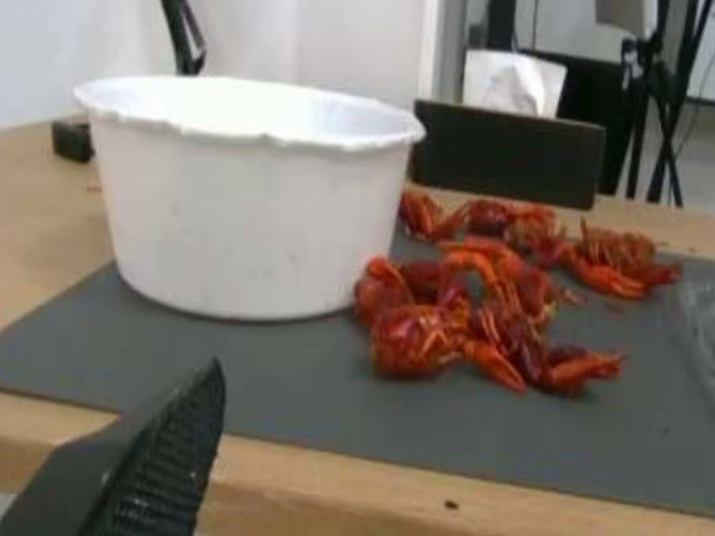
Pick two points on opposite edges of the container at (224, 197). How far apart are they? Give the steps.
Actual size ≈ 17.9 cm
Opposite edges: (101, 183), (393, 217)
Size in pixels = √((393 - 101)² + (217 - 183)²) = 294 px
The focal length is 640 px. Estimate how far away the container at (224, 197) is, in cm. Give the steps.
Distance = focal length × actual size / size in pixels = 640 × 17.9 / 294 = 39.0 cm
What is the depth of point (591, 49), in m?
2.689
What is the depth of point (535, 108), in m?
0.799
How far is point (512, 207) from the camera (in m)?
0.617
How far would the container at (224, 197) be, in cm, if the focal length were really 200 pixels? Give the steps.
Distance = focal length × actual size / size in pixels = 200 × 17.9 / 294 = 12.2 cm
